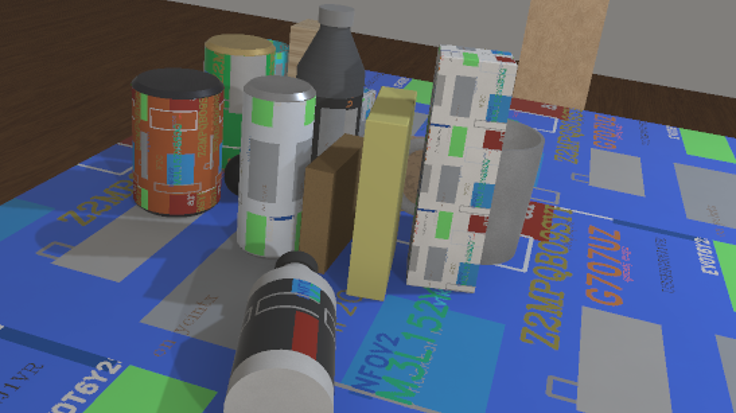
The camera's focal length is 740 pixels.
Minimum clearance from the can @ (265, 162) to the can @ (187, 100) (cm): 4.6
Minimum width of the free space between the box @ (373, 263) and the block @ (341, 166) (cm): 1.0
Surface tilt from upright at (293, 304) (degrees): 86
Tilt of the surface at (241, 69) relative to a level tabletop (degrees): 90
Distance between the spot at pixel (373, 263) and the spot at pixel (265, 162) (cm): 10.6
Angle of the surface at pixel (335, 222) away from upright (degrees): 0
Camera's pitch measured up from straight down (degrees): 64
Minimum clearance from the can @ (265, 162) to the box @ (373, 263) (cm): 4.4
